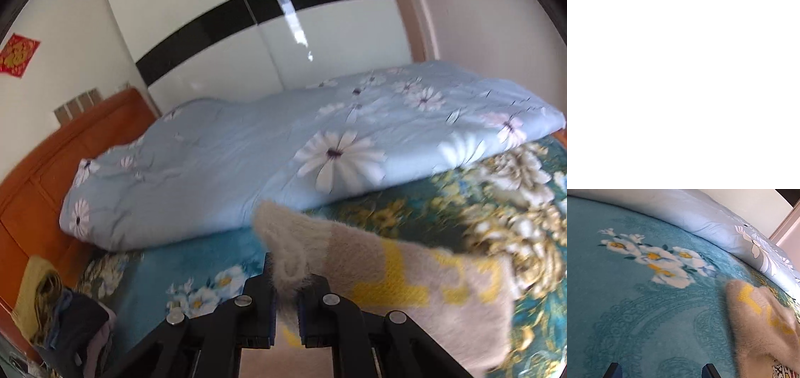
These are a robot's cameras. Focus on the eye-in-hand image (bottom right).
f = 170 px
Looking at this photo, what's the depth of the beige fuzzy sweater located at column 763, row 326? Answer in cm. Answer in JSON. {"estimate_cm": 22.1}
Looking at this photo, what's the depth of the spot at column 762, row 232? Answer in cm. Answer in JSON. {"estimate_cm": 166.0}
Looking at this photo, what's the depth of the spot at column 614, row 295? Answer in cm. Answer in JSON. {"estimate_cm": 18.1}
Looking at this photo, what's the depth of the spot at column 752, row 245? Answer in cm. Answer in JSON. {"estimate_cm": 48.2}
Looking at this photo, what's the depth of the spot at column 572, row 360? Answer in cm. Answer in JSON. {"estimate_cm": 10.6}
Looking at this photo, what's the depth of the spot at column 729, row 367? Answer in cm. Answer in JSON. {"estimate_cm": 18.2}
